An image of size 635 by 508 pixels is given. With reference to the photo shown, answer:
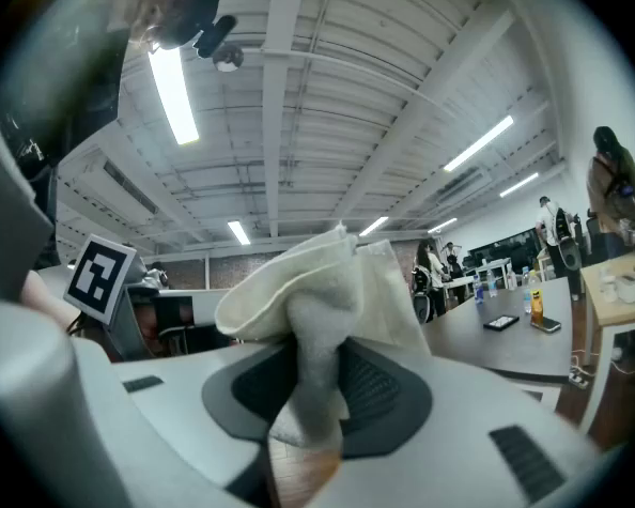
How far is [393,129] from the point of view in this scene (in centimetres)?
164.9

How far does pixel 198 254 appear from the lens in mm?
3910

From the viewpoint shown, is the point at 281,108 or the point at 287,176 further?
the point at 287,176

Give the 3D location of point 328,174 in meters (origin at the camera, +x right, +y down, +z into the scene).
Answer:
(0.188, -1.342, 2.560)

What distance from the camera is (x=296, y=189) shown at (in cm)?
284.3

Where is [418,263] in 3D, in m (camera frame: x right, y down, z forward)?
(1.488, 0.145, 2.144)

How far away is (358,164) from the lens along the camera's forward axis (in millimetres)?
2377

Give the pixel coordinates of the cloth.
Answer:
[315, 301]

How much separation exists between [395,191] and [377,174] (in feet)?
4.388

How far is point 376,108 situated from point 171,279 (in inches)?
227.90

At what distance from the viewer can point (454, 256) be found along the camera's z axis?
3473 millimetres

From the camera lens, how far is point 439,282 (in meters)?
1.971

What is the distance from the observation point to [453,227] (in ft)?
14.493

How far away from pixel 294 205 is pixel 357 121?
2.121 metres

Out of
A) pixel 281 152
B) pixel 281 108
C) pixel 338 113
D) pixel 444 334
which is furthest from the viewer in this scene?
pixel 281 152

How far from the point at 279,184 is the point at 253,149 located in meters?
0.824

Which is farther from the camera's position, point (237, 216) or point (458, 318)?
point (237, 216)

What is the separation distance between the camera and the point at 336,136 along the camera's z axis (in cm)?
181.7
